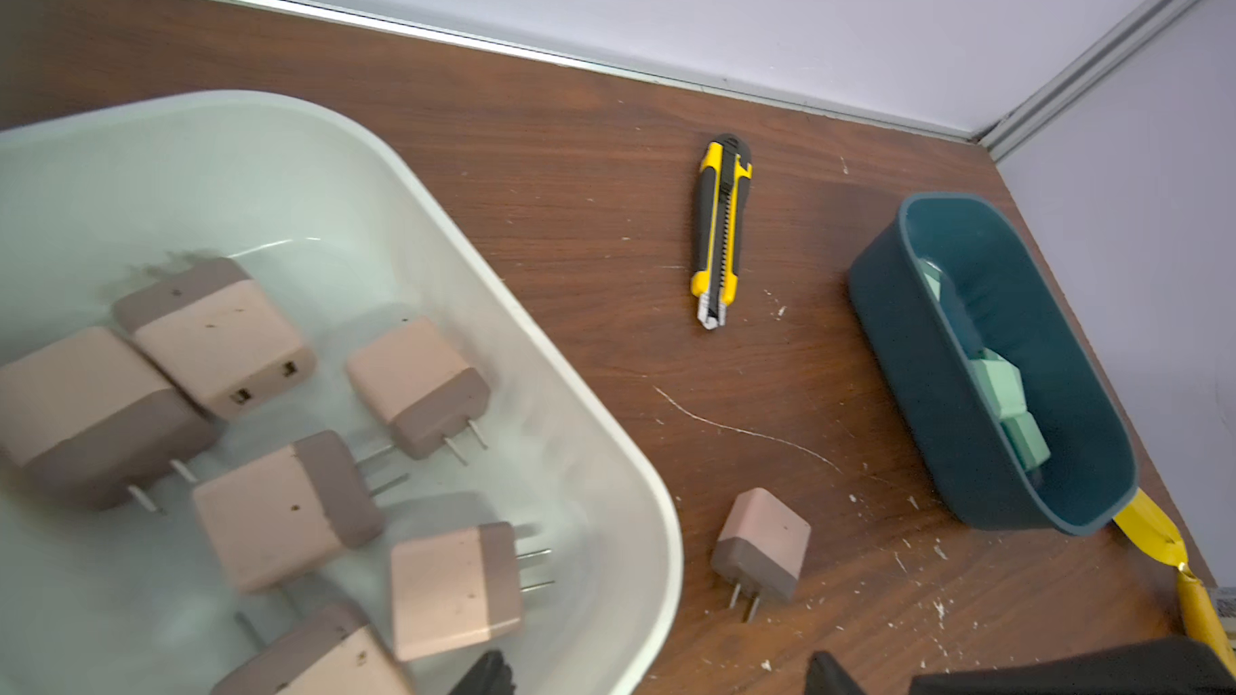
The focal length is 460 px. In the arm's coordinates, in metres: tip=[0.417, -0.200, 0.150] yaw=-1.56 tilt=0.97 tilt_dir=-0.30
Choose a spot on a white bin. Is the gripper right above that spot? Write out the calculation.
White bin: at (605, 466)
Where the gripper would land: (536, 644)
Offset right in the image: about 0.013 m
Offset up in the image: about 0.063 m
Image right, in the arm's axes = (cos(yaw), sin(yaw)) = (cos(-1.56), sin(-1.56)) = (0.011, -1.000)
Image up, in the arm's axes = (-sin(yaw), cos(yaw)) = (1.000, 0.011)
Move = offset right * image right + offset up * image up = 0.013 * (0.011, -1.000) + 0.063 * (1.000, 0.011) = (0.063, -0.012) m
New position = tip + move = (0.417, -0.200) + (0.063, -0.012) = (0.480, -0.212) m
Length of the move = sqrt(0.063^2 + (-0.012)^2) = 0.064 m
Lined up (within 0.02 m)? 0.064 >= 0.02, so no
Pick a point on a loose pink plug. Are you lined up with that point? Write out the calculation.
Loose pink plug: at (765, 547)
Where the gripper would land: (536, 644)
Offset right in the image: about 0.107 m
Offset up in the image: about 0.041 m
Image right, in the arm's axes = (cos(yaw), sin(yaw)) = (cos(-1.56), sin(-1.56)) = (0.011, -1.000)
Image up, in the arm's axes = (-sin(yaw), cos(yaw)) = (1.000, 0.011)
Move = offset right * image right + offset up * image up = 0.107 * (0.011, -1.000) + 0.041 * (1.000, 0.011) = (0.042, -0.107) m
New position = tip + move = (0.417, -0.200) + (0.042, -0.107) = (0.459, -0.307) m
Length of the move = sqrt(0.042^2 + (-0.107)^2) = 0.115 m
Lined up (within 0.02 m)? 0.115 >= 0.02, so no
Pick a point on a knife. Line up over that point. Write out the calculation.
Knife: at (719, 227)
Where the gripper would land: (536, 644)
Offset right in the image: about 0.100 m
Offset up in the image: about 0.244 m
Image right, in the arm's axes = (cos(yaw), sin(yaw)) = (cos(-1.56), sin(-1.56)) = (0.011, -1.000)
Image up, in the arm's axes = (-sin(yaw), cos(yaw)) = (1.000, 0.011)
Move = offset right * image right + offset up * image up = 0.100 * (0.011, -1.000) + 0.244 * (1.000, 0.011) = (0.245, -0.097) m
New position = tip + move = (0.417, -0.200) + (0.245, -0.097) = (0.662, -0.297) m
Length of the move = sqrt(0.245^2 + (-0.097)^2) = 0.264 m
Lined up already (within 0.02 m)? 0.264 >= 0.02, so no
